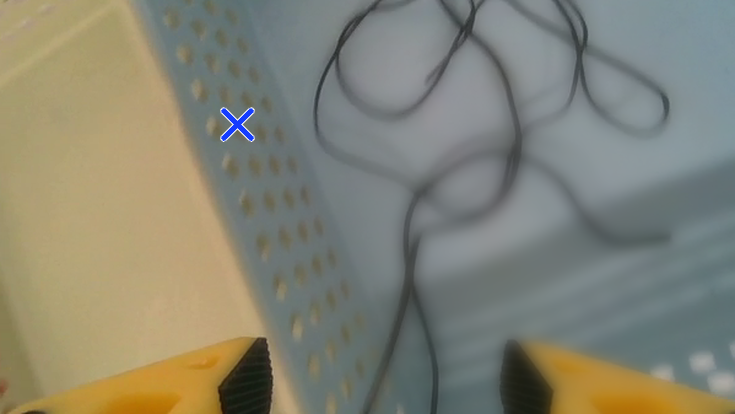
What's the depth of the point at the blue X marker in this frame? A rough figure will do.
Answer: around 19 cm
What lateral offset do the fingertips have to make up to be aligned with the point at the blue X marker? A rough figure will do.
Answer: 6 cm left
